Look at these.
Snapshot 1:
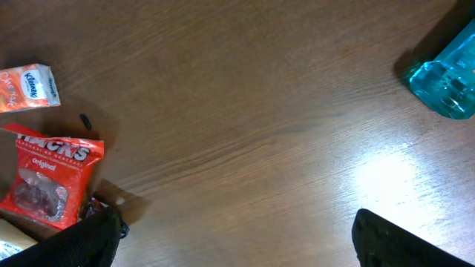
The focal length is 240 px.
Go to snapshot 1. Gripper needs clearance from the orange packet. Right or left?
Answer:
right
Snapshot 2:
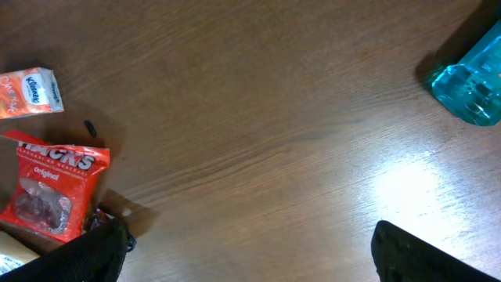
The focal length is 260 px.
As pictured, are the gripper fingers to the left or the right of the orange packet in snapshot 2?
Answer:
right
